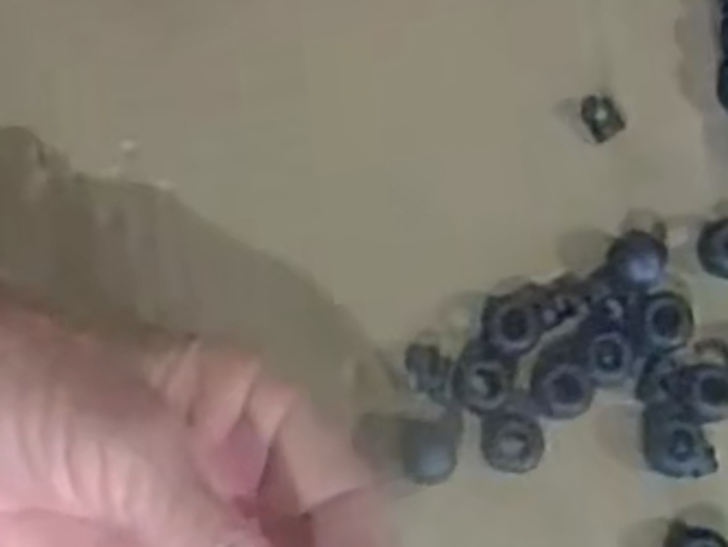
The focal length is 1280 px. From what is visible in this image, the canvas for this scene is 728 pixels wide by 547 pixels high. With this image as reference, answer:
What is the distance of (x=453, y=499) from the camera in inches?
12.63

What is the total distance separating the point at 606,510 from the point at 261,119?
0.450 ft

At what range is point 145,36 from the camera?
352 millimetres

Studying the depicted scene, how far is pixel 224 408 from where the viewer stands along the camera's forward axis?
0.286 meters

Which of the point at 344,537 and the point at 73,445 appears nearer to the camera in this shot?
the point at 73,445

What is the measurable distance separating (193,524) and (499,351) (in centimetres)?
10.1

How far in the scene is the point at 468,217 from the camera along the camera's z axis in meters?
0.342

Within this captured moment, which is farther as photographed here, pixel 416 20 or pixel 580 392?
pixel 416 20

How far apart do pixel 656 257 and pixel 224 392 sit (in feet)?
0.392

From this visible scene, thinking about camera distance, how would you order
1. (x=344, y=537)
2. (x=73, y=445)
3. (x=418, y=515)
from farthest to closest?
(x=418, y=515)
(x=344, y=537)
(x=73, y=445)

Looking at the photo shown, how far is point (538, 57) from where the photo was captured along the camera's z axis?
34.9 centimetres

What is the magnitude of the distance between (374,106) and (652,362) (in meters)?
0.100

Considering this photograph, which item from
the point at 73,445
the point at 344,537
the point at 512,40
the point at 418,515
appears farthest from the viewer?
the point at 512,40

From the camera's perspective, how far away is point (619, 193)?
1.128ft

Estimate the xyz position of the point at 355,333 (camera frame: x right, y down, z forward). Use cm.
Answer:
(-0.2, 1.6, 32.8)

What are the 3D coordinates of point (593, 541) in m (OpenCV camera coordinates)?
(0.058, 0.068, 0.324)

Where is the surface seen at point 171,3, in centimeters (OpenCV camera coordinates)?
(-5.4, -7.5, 35.5)

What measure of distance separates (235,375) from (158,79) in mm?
101

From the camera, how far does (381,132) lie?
0.348 meters

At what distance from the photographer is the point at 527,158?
0.344 m

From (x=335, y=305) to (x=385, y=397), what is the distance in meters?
0.027

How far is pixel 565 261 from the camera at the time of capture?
339mm

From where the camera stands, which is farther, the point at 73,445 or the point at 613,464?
the point at 613,464
